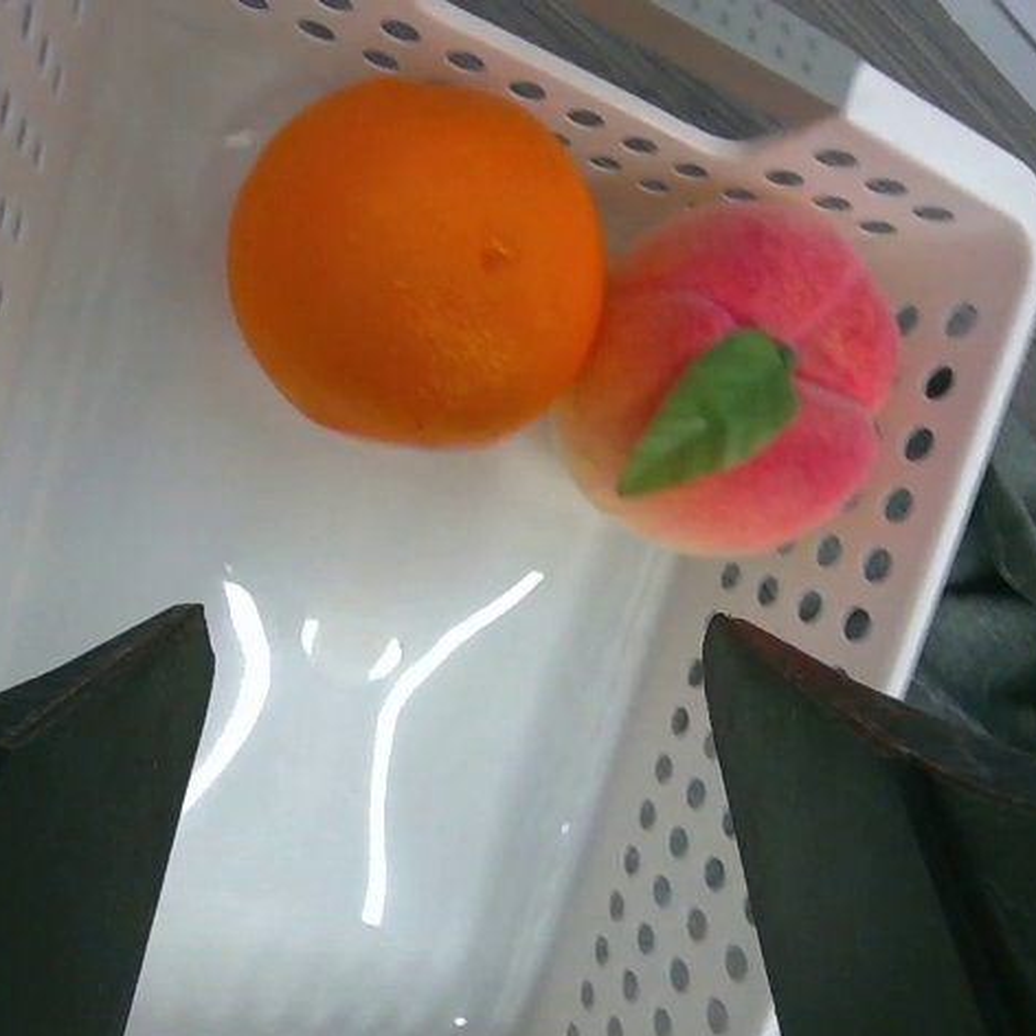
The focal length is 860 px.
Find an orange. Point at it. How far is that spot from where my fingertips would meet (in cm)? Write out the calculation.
Where the fingertips would meet: pixel (455, 628), depth ≈ 14.9 cm
Orange: pixel (415, 242), depth ≈ 16.1 cm
Forward = object depth - fingertip depth = 16.1 - 14.9 = 1.2 cm
Right of the fingertips ≈ -0.8 cm
Down from the fingertips ≈ -7.1 cm
Distance = √(forward² + right² + down²) = √(1.2² + (-0.8)² + (-7.1)²) = 7.2 cm
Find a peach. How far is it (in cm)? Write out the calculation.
Position in the image: (718, 273)
Edges: (671, 547), (806, 214)
Apparent size = √((806 - 671)² + (547 - 214)²) = 359 px
Real size ≈ 8.0 cm
Distance = focal length · real size / apparent size = 860 · 8.0 / 359 = 19.2 cm
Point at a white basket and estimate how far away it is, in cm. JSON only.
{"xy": [64, 455], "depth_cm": 20.1}
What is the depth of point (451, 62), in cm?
17.6
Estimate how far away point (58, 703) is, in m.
0.10
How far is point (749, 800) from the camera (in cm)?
12.4
